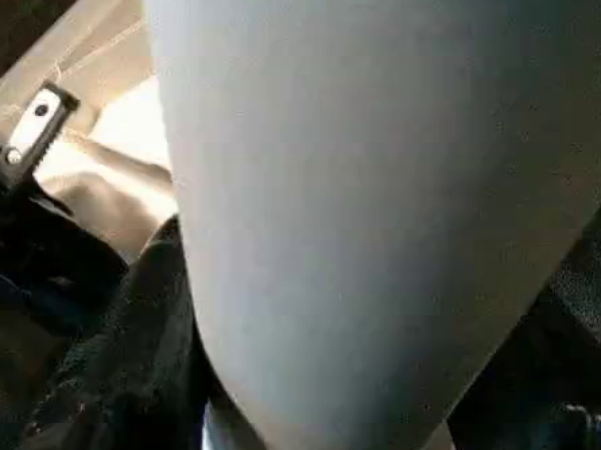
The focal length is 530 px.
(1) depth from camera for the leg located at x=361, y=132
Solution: Around 4.4 centimetres.
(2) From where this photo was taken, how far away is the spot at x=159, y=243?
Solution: Around 8.7 centimetres.
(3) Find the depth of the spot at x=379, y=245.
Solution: Around 5.2 centimetres.
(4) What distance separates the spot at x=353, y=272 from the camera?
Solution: Around 5.5 centimetres.
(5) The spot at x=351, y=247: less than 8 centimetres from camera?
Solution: Yes.
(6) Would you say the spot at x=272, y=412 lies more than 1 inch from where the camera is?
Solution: Yes.
